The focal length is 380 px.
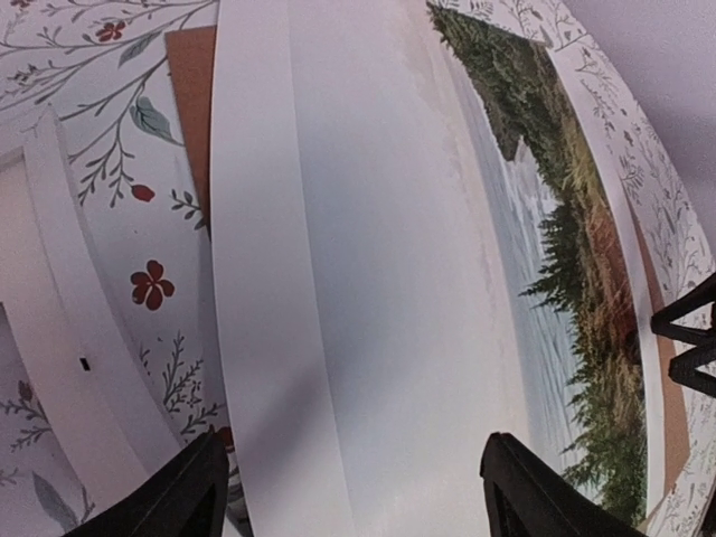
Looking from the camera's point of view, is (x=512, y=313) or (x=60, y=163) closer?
(x=60, y=163)

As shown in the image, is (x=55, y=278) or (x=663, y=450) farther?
(x=663, y=450)

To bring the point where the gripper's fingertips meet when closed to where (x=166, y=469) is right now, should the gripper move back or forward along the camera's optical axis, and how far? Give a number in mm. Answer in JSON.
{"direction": "back", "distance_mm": 24}

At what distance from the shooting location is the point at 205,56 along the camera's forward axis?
0.153 meters

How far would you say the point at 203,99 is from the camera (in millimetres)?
148

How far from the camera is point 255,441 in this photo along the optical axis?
123 millimetres

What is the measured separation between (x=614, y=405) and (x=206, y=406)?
0.235 metres

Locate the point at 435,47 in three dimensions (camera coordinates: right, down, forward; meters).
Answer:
(0.051, -0.136, 0.210)

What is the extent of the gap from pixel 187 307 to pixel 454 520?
0.476 feet

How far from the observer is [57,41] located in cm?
12.7

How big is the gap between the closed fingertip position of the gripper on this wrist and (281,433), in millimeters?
44

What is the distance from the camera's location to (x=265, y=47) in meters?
0.166

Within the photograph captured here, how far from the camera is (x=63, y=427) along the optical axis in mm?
99

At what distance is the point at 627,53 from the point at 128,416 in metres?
0.560

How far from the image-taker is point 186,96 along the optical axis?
14.5 cm

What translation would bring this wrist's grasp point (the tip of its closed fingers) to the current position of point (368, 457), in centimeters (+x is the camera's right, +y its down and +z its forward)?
(0.5, 2.4, 4.2)

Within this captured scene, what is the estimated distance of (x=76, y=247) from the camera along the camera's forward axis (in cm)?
11.6

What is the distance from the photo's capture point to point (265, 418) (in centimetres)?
12.7

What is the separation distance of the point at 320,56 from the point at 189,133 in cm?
8.0

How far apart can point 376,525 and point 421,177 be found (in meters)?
0.156

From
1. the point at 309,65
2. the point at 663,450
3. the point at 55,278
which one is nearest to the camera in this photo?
the point at 55,278

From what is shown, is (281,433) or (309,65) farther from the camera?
(309,65)

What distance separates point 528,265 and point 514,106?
0.360 ft

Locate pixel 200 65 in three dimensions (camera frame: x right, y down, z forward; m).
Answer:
(-0.071, -0.092, 0.151)

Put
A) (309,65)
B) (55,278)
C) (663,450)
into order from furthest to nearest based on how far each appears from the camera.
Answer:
(663,450)
(309,65)
(55,278)

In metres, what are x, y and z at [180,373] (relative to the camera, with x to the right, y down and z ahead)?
(-0.061, 0.038, 0.120)

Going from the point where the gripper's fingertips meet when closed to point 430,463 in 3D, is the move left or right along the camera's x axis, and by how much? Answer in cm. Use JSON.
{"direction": "right", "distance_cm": 3.2}
